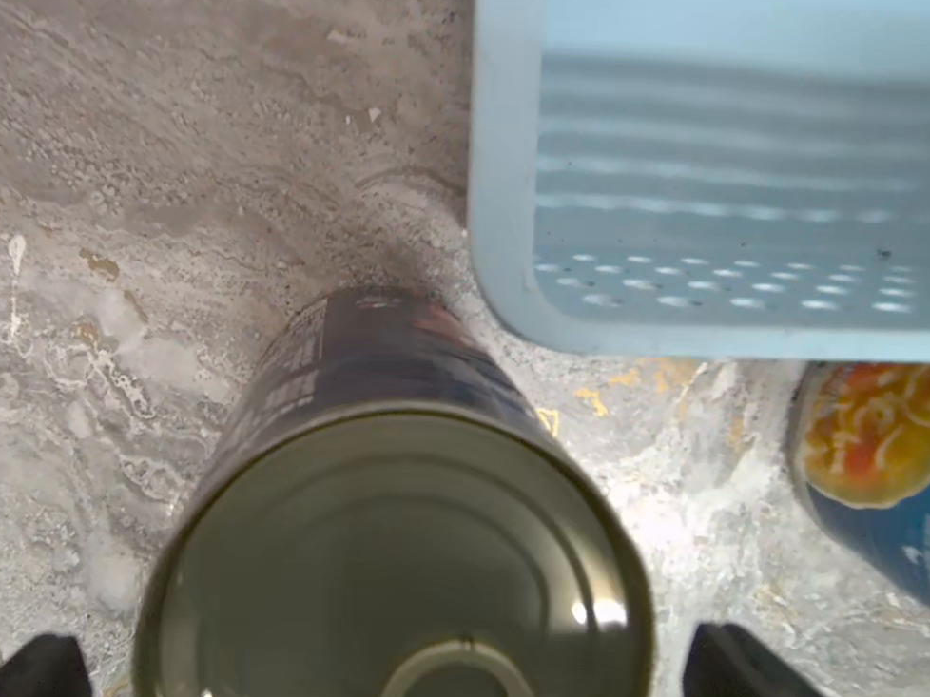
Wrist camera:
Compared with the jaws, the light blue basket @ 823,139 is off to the right.
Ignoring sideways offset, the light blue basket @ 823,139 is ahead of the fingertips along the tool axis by 12 cm.
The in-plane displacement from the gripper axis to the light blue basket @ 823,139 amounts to 13 cm right and 4 cm up.
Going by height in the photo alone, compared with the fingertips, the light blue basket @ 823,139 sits higher.
